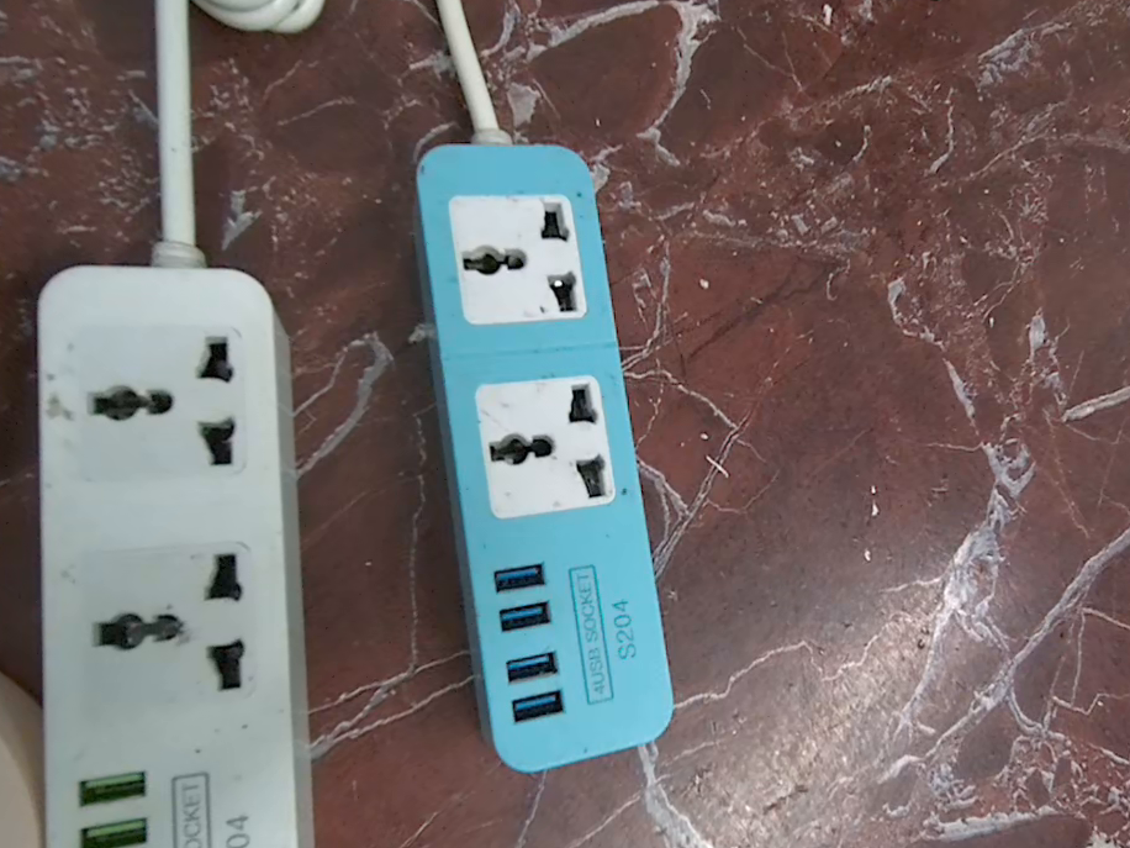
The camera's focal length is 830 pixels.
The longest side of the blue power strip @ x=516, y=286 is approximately 6.2 inches.
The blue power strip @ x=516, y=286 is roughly 1.9 inches across.
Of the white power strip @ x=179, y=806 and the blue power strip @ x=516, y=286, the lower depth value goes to the white power strip.
